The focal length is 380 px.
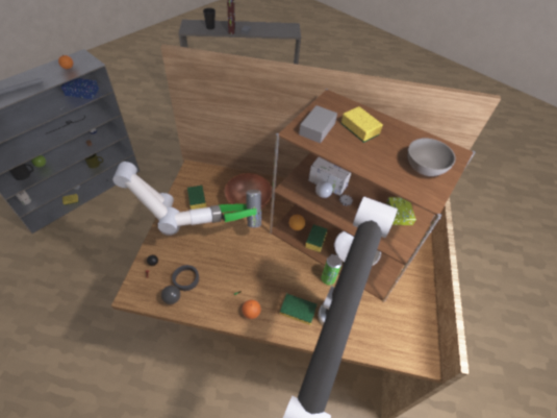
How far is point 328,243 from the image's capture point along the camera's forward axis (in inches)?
58.79

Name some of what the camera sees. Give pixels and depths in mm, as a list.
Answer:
- box (318, 124): 1095 mm
- sponge (298, 309): 1294 mm

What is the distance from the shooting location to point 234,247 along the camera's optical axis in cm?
146.4

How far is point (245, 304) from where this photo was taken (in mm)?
1263

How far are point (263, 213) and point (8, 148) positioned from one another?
60.22 inches

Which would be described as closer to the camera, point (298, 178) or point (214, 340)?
point (298, 178)

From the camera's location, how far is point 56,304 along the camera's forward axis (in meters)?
2.00

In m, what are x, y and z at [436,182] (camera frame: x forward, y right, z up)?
(1.031, 0.428, 0.070)

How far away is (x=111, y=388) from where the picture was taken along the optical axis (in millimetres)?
1767

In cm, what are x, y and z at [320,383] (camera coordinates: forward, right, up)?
(70.3, 7.8, -32.6)

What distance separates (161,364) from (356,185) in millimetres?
1312

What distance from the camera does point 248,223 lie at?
1384 mm

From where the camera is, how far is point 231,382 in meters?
1.82

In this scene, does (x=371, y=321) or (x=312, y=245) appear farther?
(x=312, y=245)

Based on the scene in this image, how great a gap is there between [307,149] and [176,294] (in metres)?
0.66

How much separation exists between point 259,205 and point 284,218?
0.729ft

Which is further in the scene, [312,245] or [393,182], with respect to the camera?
[312,245]

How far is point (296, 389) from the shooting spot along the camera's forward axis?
1817 millimetres
